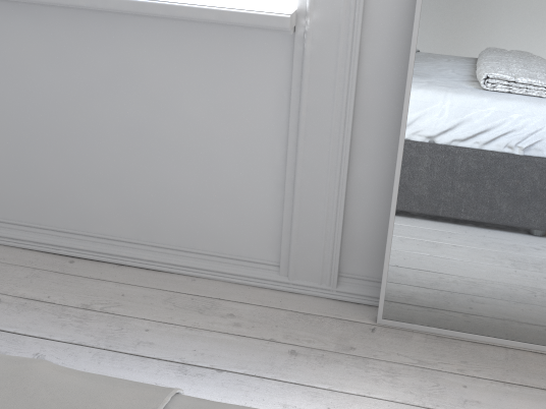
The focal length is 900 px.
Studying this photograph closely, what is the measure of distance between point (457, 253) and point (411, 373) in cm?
35

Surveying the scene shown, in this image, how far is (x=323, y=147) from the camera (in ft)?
8.13

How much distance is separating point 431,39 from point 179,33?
2.26ft

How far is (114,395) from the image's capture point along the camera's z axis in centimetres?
123

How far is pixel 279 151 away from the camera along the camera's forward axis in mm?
2535

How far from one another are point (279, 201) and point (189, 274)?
36cm

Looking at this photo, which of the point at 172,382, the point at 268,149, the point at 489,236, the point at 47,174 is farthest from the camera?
the point at 47,174

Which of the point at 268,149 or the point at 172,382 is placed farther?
the point at 268,149

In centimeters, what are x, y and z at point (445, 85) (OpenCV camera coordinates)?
(43, -30, 227)

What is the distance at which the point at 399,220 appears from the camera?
241 centimetres

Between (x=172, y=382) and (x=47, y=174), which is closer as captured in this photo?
(x=172, y=382)

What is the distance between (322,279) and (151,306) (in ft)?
1.64

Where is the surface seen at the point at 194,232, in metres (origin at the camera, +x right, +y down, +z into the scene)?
(-0.24, 0.08, 2.70)

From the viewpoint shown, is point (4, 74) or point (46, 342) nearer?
point (46, 342)

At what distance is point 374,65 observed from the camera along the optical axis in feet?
7.81

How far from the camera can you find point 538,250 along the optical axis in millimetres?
2344

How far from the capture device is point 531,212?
2319 millimetres

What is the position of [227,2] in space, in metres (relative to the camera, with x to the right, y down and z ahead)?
(-0.12, -0.53, 2.38)

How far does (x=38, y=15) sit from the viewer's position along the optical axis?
2.55 m

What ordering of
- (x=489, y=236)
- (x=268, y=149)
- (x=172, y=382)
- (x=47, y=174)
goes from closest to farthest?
(x=172, y=382) < (x=489, y=236) < (x=268, y=149) < (x=47, y=174)

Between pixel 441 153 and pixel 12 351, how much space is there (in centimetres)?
121

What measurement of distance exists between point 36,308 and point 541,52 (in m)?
1.49

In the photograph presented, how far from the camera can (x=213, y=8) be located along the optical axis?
2332 millimetres
